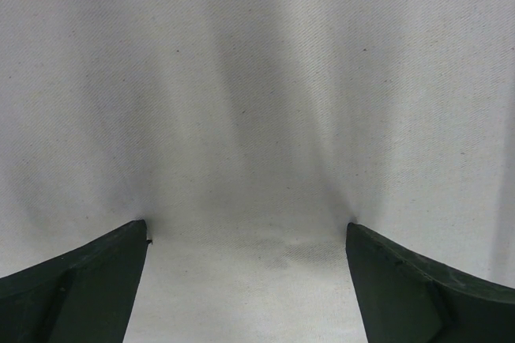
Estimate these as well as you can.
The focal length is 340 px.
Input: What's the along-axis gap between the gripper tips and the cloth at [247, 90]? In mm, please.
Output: approximately 20 mm
